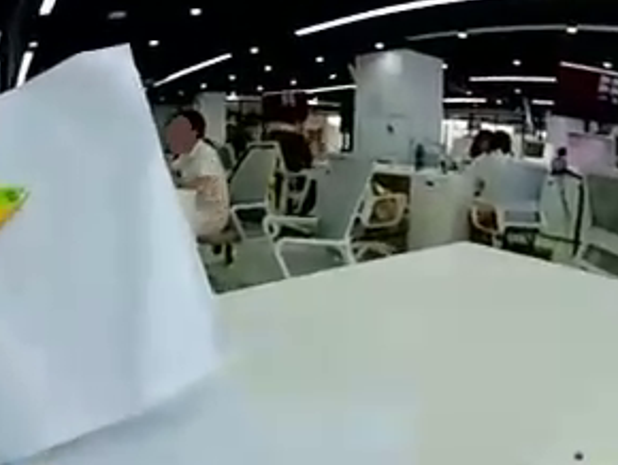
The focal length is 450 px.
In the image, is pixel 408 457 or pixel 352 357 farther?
pixel 352 357

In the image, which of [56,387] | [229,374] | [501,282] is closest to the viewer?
[56,387]

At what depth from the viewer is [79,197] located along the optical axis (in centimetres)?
29.5

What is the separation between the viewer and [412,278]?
27.37 inches

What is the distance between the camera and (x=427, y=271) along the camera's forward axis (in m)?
0.739

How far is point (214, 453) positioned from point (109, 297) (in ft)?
0.428

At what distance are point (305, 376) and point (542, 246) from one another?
13.941 feet

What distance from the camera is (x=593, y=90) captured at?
2.264 m

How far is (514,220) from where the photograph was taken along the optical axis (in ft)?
10.805

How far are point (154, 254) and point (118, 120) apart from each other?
0.363ft

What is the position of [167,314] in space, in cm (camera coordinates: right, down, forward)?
(-10.1, 5.7, 30.4)

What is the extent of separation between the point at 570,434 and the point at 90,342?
36.5 cm

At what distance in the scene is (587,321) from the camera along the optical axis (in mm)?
510

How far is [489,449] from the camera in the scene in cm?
27.6

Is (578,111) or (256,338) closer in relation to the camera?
(256,338)

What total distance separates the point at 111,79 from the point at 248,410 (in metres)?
0.287

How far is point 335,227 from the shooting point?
6.573 feet

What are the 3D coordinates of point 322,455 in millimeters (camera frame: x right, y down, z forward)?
(9, 151, 278)

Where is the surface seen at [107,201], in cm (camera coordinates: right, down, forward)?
(-14.5, -2.5, 30.1)

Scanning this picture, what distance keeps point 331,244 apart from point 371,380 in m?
1.536

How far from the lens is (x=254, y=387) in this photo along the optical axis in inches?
14.55

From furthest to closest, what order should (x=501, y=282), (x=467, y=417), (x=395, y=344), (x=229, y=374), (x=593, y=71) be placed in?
(x=593, y=71) > (x=501, y=282) > (x=395, y=344) > (x=229, y=374) > (x=467, y=417)
